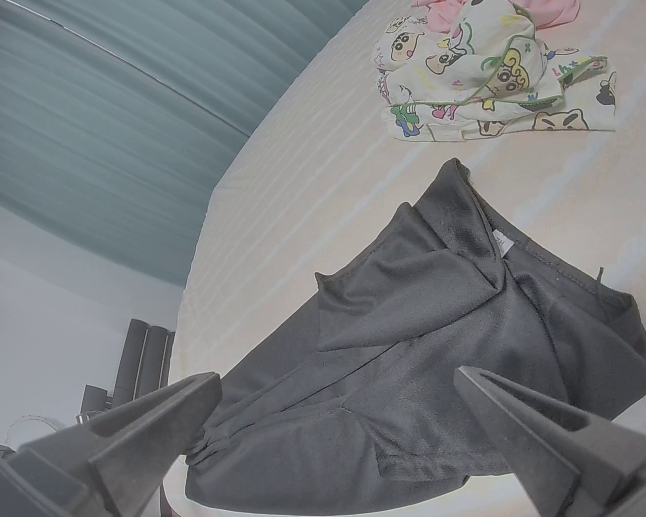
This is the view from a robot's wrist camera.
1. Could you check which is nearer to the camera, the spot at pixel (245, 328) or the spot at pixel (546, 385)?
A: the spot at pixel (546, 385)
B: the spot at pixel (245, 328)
A
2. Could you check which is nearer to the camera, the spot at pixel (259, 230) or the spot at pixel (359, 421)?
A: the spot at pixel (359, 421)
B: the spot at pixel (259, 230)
A
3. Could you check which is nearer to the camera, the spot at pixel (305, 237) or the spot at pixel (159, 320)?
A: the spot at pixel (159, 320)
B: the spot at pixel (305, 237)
B
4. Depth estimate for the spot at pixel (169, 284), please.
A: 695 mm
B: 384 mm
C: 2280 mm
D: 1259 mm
C
